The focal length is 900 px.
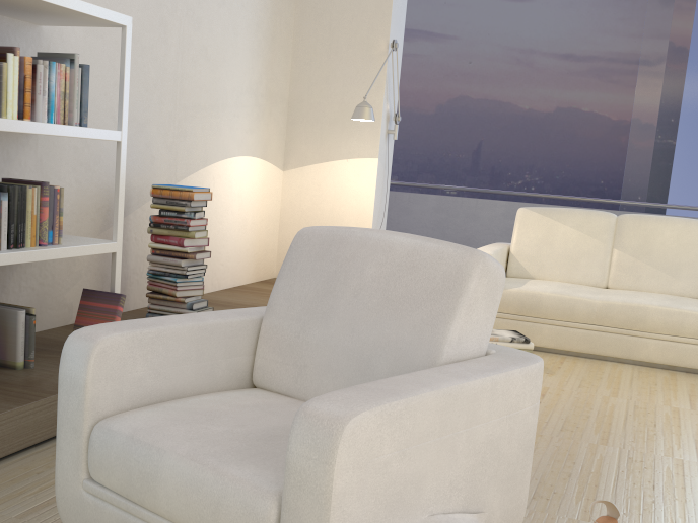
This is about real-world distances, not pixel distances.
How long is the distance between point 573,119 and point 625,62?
1.23 m

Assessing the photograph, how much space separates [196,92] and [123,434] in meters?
3.45

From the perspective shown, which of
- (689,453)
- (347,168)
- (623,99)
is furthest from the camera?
(623,99)

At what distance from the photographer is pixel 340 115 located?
6.40 m

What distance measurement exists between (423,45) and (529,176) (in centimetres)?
265

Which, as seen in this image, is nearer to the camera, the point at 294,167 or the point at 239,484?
the point at 239,484

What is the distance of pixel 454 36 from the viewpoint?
1340cm

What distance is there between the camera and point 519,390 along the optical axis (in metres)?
2.21

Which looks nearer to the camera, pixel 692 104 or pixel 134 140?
pixel 134 140

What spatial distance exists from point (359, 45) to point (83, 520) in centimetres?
473

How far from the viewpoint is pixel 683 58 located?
811 cm

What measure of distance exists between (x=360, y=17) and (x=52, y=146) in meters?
2.93

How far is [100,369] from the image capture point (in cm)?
217

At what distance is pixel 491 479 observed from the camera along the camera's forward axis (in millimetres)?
2155

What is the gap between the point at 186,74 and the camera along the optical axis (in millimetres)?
5084

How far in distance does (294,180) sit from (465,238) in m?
3.78

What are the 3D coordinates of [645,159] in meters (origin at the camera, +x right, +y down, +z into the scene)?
(2.63, -0.90, 8.26)

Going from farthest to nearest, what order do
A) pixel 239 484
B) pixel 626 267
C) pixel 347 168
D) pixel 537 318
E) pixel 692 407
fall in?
pixel 347 168, pixel 626 267, pixel 537 318, pixel 692 407, pixel 239 484

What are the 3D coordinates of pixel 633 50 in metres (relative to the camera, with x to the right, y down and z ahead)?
(4.41, -3.28, 14.54)

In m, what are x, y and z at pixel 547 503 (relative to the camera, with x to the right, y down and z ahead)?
(0.64, 0.78, 2.92)

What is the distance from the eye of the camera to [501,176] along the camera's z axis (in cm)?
1399

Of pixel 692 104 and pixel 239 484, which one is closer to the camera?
pixel 239 484

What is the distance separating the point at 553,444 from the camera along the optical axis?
359 centimetres
